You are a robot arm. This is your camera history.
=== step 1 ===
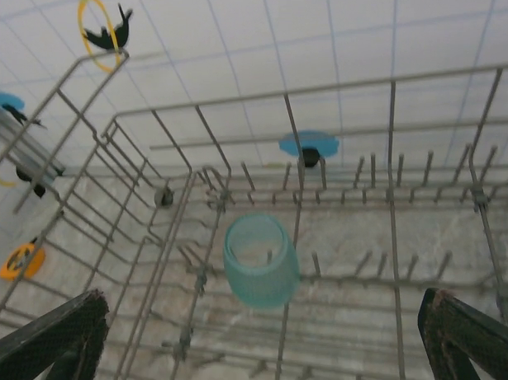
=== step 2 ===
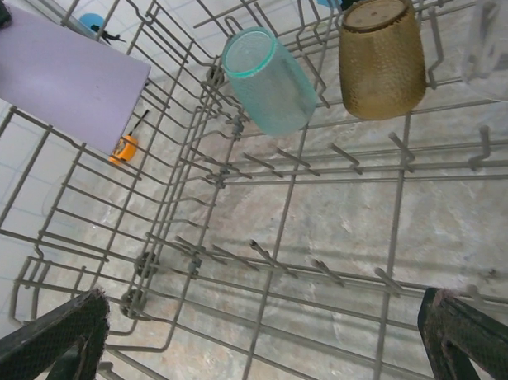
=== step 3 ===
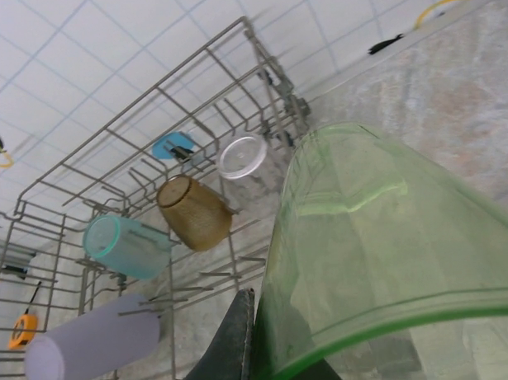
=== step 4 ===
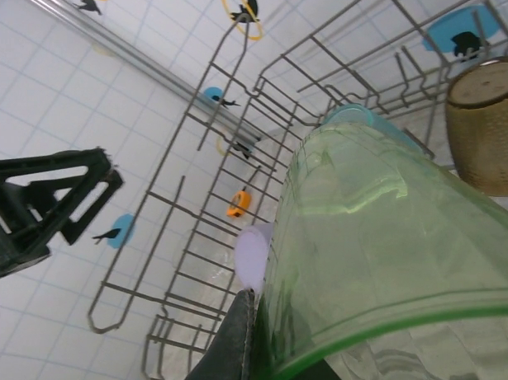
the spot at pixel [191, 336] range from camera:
64.4 cm
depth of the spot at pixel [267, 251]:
26.8 cm
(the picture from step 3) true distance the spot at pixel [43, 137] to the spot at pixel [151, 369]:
41.7 cm
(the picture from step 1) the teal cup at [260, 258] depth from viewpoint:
26.3 cm
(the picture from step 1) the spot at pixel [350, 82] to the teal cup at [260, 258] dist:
24.4 cm
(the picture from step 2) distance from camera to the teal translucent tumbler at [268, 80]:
29.3 cm
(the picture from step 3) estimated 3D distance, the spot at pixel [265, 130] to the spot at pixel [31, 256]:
76.5 cm
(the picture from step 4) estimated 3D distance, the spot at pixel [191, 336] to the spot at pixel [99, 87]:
58.1 cm
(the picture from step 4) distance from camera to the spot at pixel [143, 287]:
76.2 cm
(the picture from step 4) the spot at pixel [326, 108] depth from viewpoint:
65.2 cm
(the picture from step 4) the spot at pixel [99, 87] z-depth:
73.3 cm
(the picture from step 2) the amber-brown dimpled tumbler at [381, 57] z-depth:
24.1 cm
